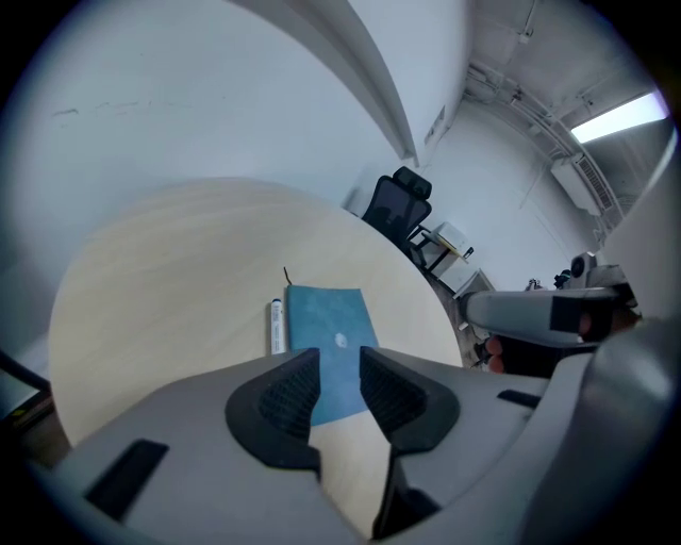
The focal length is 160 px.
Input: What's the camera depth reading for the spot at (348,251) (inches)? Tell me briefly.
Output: Roughly 19.4 in.
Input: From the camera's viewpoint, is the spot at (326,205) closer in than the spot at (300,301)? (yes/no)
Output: no
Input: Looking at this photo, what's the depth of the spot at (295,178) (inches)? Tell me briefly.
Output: 31.3 in or so.
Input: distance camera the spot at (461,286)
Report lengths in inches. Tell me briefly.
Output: The depth is 102.9 in.
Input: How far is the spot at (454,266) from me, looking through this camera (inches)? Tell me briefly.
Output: Somewhere near 101.5 in.
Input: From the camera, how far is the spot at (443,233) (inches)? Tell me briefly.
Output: Approximately 90.9 in.
